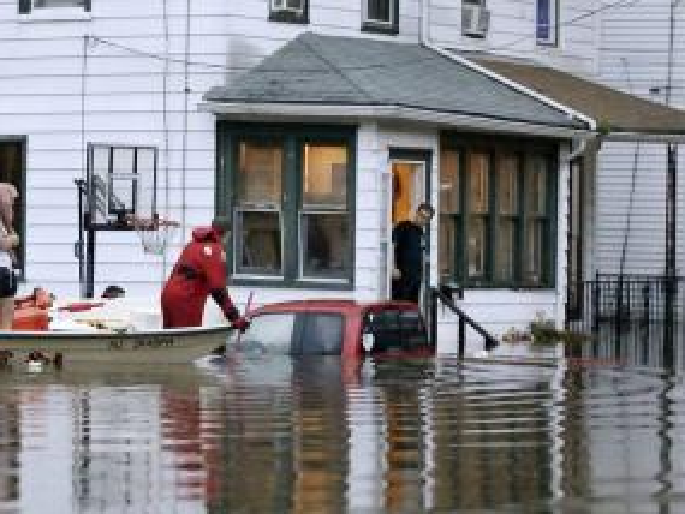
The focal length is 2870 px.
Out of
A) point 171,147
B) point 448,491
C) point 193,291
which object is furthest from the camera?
point 171,147

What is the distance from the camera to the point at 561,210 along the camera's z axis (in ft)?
130

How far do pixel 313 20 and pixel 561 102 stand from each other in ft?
12.9

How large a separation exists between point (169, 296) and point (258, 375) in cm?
190

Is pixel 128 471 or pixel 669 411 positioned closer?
pixel 128 471

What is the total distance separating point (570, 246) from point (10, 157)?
9682mm

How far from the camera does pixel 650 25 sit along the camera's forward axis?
49482 mm

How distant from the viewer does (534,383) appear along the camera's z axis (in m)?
26.7

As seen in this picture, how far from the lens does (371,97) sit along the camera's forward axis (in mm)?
33889

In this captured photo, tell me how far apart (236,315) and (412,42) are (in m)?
11.2

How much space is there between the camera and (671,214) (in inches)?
1691

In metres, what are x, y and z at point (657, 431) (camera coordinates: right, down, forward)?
(2.24, 1.24, 20.58)

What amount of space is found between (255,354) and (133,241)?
6.50 m

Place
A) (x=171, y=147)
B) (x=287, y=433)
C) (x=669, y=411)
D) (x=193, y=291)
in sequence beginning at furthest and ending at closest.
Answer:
(x=171, y=147) > (x=193, y=291) > (x=669, y=411) > (x=287, y=433)

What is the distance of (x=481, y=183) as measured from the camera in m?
37.8

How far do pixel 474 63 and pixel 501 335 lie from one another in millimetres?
3689

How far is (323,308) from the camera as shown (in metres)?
29.3

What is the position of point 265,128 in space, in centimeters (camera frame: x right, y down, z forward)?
(-94, -157, 3508)

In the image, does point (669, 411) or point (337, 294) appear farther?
point (337, 294)

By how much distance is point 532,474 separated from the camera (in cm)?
1700

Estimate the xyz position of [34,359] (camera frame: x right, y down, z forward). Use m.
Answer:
(-2.70, 0.90, 25.12)

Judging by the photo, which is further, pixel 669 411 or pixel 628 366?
pixel 628 366

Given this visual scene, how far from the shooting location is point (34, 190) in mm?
35802
